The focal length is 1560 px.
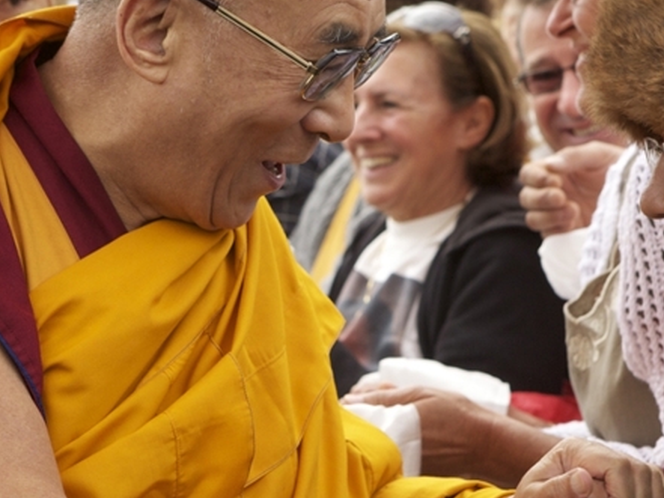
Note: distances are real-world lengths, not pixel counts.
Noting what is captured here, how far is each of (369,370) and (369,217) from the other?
80 centimetres

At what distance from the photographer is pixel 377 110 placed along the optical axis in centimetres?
453

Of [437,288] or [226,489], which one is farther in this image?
[437,288]

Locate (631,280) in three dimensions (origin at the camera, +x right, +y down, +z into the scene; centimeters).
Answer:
(62, 7, 324)

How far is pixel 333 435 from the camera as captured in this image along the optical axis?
9.20 feet

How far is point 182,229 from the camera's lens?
2584 millimetres

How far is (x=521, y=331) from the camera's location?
3.90 m

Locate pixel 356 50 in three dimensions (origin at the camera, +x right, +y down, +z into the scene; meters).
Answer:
(0.04, -0.33, 2.57)

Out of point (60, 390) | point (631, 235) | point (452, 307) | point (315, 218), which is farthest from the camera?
point (315, 218)

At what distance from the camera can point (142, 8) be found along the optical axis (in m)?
2.52

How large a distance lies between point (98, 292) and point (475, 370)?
1.66m

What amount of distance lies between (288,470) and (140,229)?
0.48 m

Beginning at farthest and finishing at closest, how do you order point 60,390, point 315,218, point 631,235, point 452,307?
1. point 315,218
2. point 452,307
3. point 631,235
4. point 60,390

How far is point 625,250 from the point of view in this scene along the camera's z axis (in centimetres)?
325

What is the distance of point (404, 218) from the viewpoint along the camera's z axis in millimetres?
4480

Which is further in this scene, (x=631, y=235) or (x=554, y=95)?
(x=554, y=95)

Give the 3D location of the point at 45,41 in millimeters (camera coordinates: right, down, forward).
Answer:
(-485, -353, 2645)

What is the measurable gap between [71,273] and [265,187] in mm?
396

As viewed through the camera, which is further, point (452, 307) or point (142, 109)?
point (452, 307)

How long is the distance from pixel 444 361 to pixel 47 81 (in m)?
1.61

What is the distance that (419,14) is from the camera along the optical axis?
15.0ft

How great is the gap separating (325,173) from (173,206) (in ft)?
8.44

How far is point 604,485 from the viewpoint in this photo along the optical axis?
2.74m
